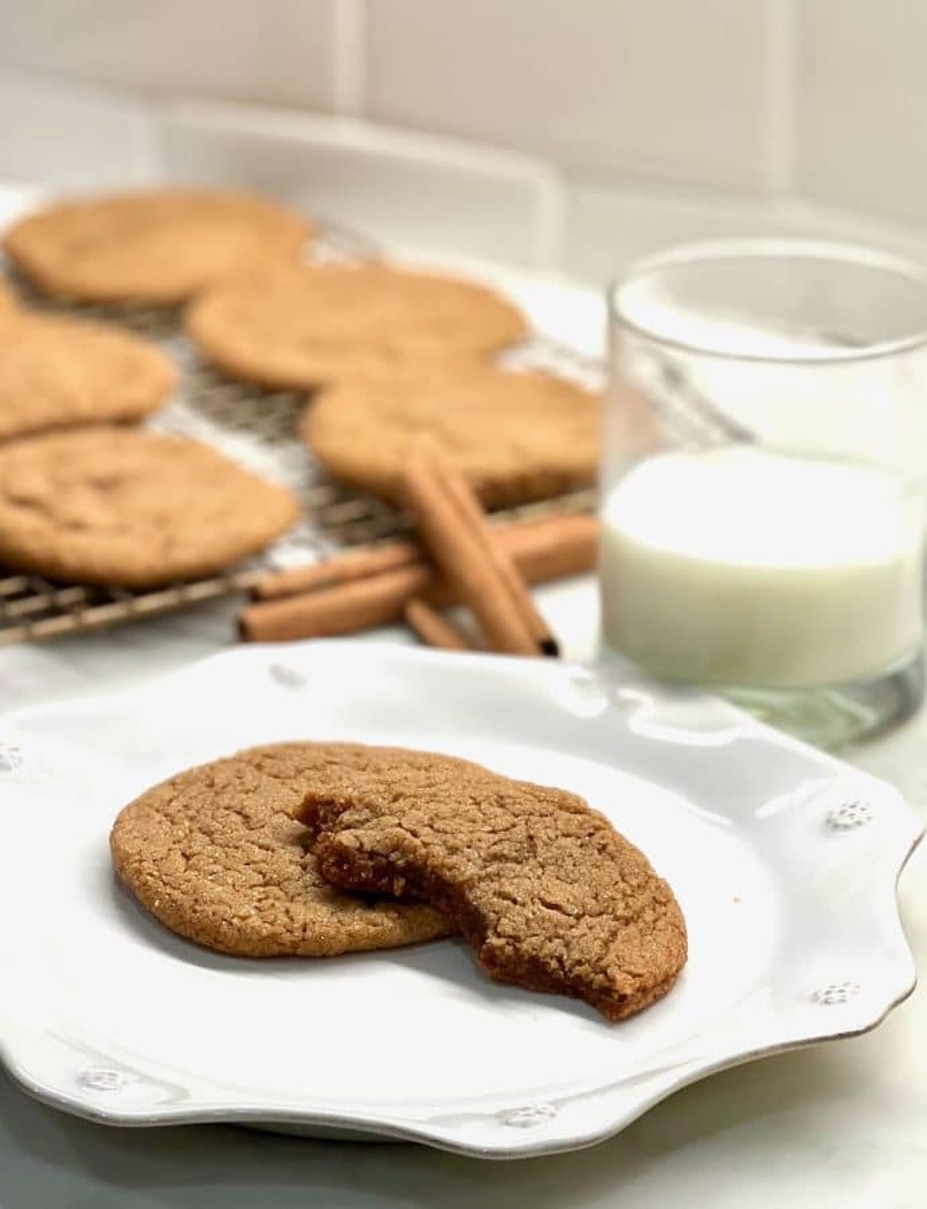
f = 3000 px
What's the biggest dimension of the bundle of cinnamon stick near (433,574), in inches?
approx. 3.5 inches
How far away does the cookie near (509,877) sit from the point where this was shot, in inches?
approx. 22.9 inches
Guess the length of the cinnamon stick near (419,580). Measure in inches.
approx. 3.6 inches
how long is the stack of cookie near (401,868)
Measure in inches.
approx. 4.4 inches
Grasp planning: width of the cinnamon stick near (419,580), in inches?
approx. 0.5 inches
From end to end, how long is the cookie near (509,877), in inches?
approx. 3.1 inches
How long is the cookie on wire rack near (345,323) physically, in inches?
approx. 4.0 inches
